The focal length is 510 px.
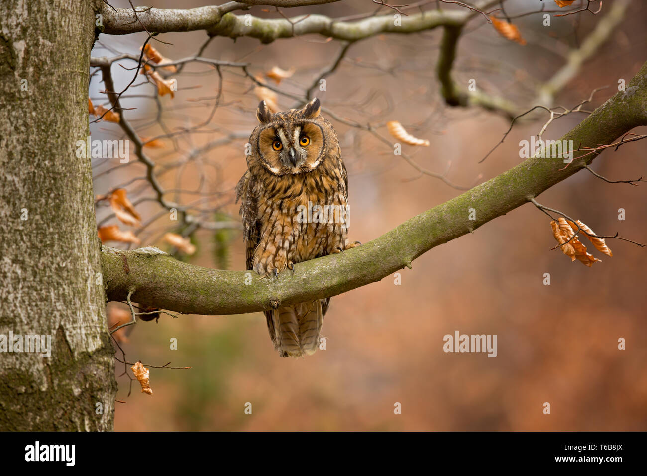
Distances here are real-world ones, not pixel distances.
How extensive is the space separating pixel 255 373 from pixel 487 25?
556cm

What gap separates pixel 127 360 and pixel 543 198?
6.20m

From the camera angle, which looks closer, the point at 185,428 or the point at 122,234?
the point at 122,234

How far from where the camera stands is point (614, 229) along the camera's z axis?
692cm

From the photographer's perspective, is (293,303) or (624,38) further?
(624,38)

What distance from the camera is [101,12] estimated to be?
6.09ft

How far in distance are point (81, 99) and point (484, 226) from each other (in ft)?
24.4

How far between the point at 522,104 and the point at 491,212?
351 cm

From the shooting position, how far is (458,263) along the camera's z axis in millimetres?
8234

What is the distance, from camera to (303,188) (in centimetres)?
273

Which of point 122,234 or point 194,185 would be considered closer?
point 122,234

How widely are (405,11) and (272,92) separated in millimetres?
2713

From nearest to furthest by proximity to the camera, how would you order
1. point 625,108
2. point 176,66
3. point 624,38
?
1. point 625,108
2. point 176,66
3. point 624,38

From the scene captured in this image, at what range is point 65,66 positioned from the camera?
1.71 metres

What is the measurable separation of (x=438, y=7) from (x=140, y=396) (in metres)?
6.19

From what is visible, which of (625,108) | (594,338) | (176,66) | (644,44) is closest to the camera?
(625,108)

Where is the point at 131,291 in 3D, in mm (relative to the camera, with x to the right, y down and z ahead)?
(-715, 199, 1887)

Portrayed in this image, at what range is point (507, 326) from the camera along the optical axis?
7.76 m

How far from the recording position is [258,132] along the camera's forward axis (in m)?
2.75

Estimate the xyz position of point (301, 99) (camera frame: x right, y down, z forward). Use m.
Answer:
(-0.14, -0.87, 3.18)

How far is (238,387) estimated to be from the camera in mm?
7172

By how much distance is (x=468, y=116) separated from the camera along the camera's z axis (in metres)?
4.37

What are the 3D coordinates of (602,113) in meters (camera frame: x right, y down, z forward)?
(1.04, -0.46, 1.88)
